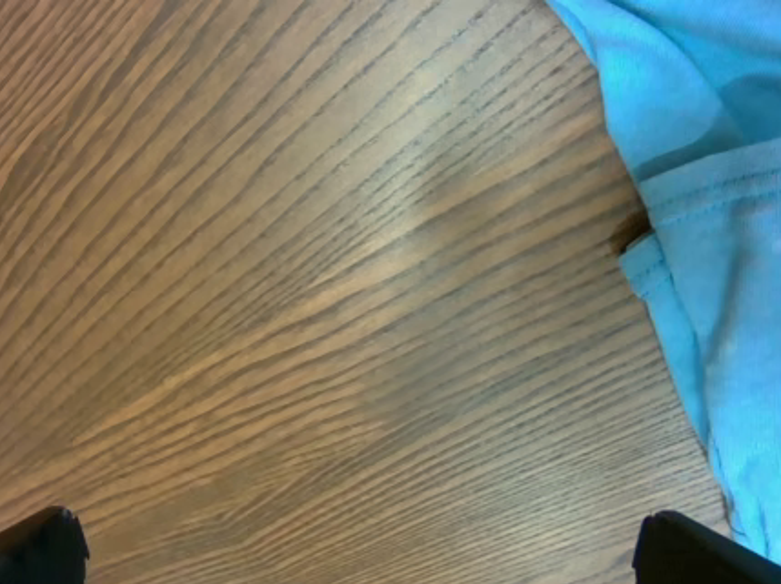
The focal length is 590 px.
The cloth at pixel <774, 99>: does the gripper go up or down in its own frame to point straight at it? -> Up
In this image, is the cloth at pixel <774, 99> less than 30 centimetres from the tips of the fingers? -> Yes
